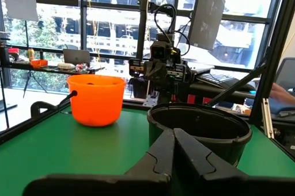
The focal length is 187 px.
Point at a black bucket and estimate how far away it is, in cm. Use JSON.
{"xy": [199, 129], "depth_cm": 41.4}
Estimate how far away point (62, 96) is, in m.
3.437
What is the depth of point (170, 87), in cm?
71.6
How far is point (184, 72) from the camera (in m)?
0.554
